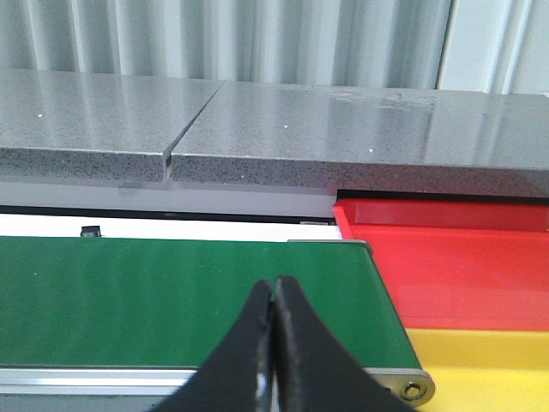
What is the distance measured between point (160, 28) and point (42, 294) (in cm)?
92.5

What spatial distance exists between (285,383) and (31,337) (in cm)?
24.6

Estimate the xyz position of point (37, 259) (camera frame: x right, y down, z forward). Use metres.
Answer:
(-0.192, 0.052, 0.349)

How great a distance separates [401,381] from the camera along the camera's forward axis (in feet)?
0.829

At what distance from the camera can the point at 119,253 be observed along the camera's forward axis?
36.2cm

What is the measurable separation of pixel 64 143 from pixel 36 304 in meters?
0.303

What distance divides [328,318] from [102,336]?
0.493ft

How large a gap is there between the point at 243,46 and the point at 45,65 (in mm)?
518

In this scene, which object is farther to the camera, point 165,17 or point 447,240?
point 165,17

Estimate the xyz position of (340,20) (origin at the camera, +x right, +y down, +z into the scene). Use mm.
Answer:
(169, -429, 1038)

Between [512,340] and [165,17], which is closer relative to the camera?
[512,340]

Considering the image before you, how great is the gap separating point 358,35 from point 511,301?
2.711 feet

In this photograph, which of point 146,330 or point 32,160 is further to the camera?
point 32,160

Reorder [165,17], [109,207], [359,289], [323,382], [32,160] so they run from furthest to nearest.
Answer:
[165,17] > [109,207] > [32,160] > [359,289] > [323,382]

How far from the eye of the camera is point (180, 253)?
36.6cm

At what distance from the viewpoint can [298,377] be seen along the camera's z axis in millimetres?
70

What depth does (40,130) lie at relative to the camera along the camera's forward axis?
0.596 meters

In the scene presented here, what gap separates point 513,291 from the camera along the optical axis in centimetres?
44.6

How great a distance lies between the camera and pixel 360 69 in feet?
3.620

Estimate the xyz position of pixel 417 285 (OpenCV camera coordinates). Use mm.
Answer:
(154, 95, 450)

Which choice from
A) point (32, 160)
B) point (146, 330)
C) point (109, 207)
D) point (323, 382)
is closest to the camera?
point (323, 382)

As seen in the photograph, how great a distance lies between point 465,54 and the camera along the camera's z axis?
106.6 centimetres

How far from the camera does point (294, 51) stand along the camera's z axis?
1.092 m
